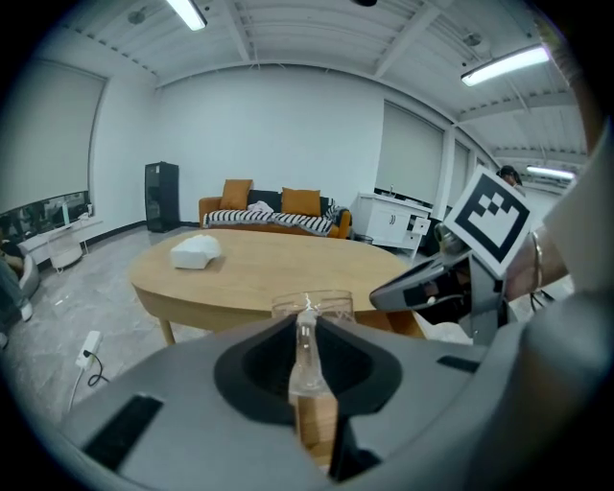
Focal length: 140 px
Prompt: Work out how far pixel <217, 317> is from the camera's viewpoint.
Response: Roughly 28 centimetres from the viewpoint.

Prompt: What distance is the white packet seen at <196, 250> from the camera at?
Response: 31 centimetres from the camera.

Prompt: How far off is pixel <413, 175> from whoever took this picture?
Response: The camera is 211 centimetres from pixel <413, 175>.

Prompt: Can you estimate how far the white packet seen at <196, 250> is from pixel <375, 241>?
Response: About 195 centimetres.

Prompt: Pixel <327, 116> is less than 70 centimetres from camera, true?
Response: No

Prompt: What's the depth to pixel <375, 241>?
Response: Somewhere near 184 centimetres.

